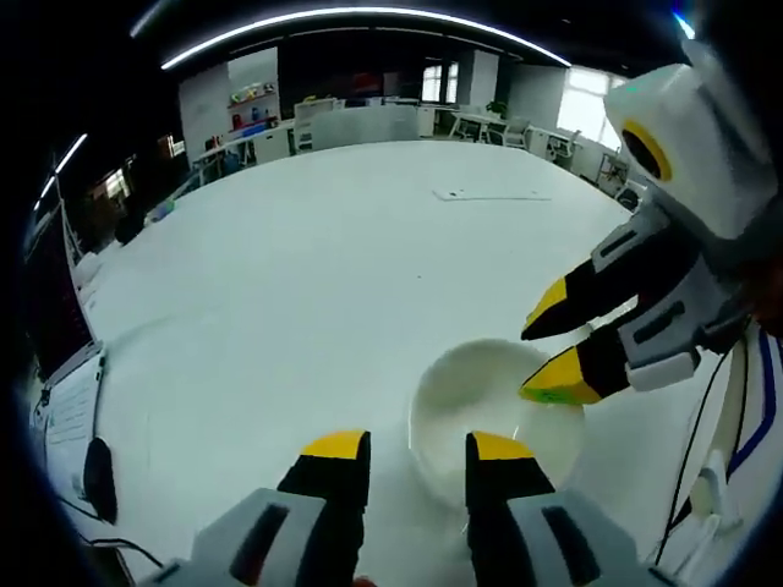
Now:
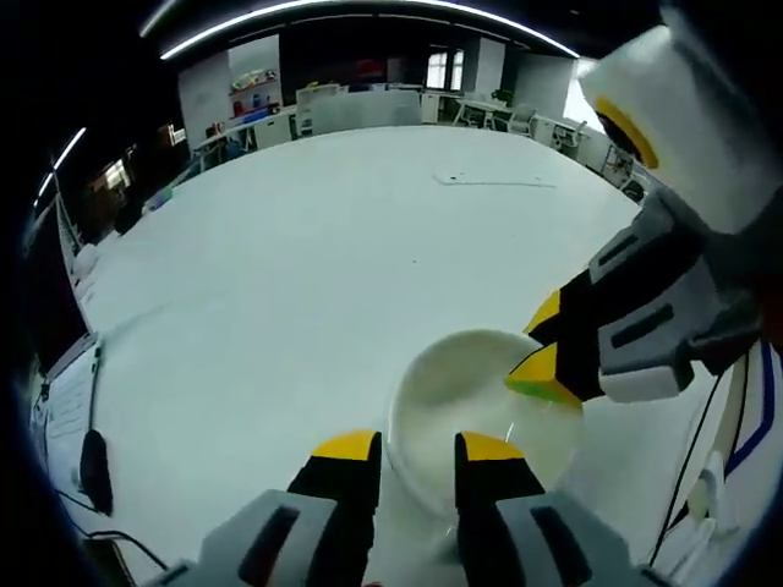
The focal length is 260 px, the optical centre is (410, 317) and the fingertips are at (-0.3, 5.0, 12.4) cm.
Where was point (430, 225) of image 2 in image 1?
[432, 241]
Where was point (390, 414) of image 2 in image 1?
[409, 420]
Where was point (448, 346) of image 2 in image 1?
[458, 355]
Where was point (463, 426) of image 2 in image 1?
[475, 428]
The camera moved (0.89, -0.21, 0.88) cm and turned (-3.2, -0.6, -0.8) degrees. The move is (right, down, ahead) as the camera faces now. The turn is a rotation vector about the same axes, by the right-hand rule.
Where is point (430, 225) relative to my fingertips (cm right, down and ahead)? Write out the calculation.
Match in image 1: (432, 241)
Lens distortion: small
Corrected for the turn = (432, 241) rotated by (3.2, 0.6, 0.8) degrees = (436, 225)
Shift in x = 436 - 430 = 6 px, too small to triangulate
Depth ≈ 31.8 cm
Right of the camera ≈ 2.5 cm
Down from the camera ≈ -11.8 cm
From the fingertips = (right, down, depth) - fingertips = (2.5, -11.8, 31.8) - (-0.3, 5.0, 12.4) = (2.8, -16.8, 19.4) cm
Would the fingertips close on that exact spot? no
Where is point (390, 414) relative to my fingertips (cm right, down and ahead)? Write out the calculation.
Match in image 1: (409, 420)
Lens distortion: too large to triangulate
Depth ≈ 11.2 cm
Right of the camera ≈ -0.9 cm
Down from the camera ≈ 4.4 cm
From the fingertips = (right, down, depth) - fingertips = (-0.9, 4.4, 11.2) - (-0.3, 5.0, 12.4) = (-0.6, -0.6, -1.2) cm
Would the fingertips close on that exact spot? yes
